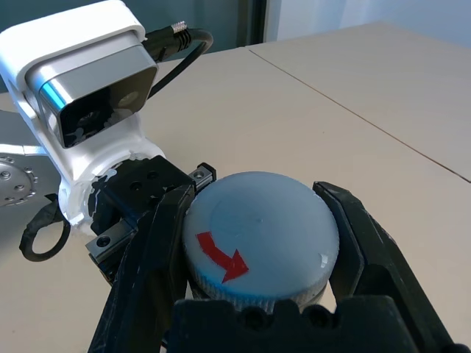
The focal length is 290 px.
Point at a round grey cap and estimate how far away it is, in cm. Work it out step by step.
Pixel: (261, 243)
Edge pixels: (183, 229), (338, 254)
Size in the image = sqrt((338 - 183)^2 + (254 - 229)^2) = 157 px
Physical size ≈ 4.9 cm
Distance = focal length * physical size / size in the image = 290 * 4.9 / 157 = 9.1 cm
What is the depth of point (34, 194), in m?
0.178
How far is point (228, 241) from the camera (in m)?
0.089
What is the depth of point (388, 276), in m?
0.076
